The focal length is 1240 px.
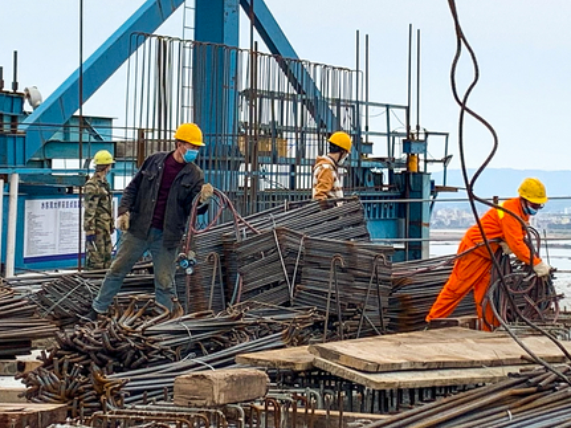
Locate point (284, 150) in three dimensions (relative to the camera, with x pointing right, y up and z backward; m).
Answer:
(-0.02, 1.04, -20.36)

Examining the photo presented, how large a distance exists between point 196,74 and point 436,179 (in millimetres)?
8702

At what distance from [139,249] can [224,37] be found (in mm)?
11120

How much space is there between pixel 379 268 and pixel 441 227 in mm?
17804

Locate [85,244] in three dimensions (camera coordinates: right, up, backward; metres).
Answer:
(-2.68, -0.41, -16.81)

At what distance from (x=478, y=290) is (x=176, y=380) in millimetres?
4125

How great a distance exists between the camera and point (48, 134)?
63.1ft

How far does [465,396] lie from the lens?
287 inches

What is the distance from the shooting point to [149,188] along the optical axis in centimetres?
1147

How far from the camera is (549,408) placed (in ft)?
23.5

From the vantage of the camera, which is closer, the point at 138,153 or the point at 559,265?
the point at 138,153

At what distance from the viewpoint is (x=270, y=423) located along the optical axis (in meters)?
7.76

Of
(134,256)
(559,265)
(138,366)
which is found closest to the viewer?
(138,366)

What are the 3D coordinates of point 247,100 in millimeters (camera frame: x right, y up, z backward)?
(-610, 1814, -19786)

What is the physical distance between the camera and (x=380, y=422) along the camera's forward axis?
6.62 metres

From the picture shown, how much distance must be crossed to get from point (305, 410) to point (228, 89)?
11.5m

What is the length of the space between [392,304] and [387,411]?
11.6 feet

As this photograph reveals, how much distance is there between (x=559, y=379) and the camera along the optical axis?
7.74 m

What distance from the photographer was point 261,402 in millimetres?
7841

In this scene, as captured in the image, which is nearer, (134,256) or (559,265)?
(134,256)

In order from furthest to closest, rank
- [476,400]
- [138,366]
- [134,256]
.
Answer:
[134,256]
[138,366]
[476,400]

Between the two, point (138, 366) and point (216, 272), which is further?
point (216, 272)

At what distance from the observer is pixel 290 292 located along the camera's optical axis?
1196 centimetres
